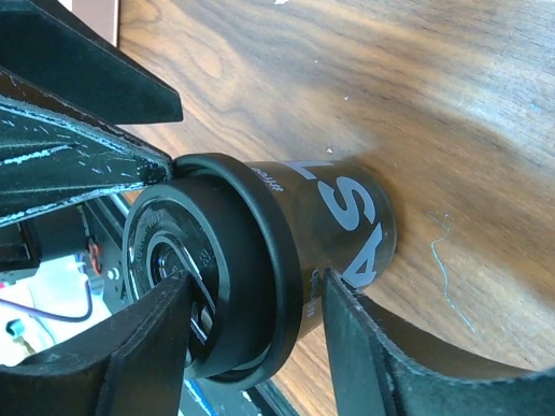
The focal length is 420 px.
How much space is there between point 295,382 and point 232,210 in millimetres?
192

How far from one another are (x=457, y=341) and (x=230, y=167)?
5.27 inches

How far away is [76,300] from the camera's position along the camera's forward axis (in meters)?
0.585

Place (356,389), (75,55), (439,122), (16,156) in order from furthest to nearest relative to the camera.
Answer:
(439,122)
(75,55)
(16,156)
(356,389)

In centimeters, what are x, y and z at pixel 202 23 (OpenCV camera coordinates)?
(-4.9, -12.2, 28.1)

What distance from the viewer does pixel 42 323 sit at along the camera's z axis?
788mm

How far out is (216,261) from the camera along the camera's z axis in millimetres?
131

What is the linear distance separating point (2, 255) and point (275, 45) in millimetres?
324

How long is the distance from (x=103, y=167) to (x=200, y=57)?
16.7cm

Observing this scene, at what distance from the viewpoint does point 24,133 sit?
0.132 meters

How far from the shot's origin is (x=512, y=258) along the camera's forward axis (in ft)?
0.561

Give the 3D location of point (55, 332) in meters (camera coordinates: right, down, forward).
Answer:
(-0.398, 0.224, 0.729)

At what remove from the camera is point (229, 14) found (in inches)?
10.31

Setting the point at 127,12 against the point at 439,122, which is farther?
the point at 127,12

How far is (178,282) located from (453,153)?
125 millimetres

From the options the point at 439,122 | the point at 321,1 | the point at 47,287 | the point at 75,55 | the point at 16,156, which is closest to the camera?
the point at 16,156

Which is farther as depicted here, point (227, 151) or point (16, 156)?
point (227, 151)

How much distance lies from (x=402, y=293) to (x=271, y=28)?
0.523 feet

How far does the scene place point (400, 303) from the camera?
21.2cm

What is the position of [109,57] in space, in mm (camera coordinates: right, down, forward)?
(-64, -58, 161)

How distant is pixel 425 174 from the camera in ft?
0.625

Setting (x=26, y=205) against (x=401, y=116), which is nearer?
(x=26, y=205)

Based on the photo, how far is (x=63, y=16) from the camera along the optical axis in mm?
154
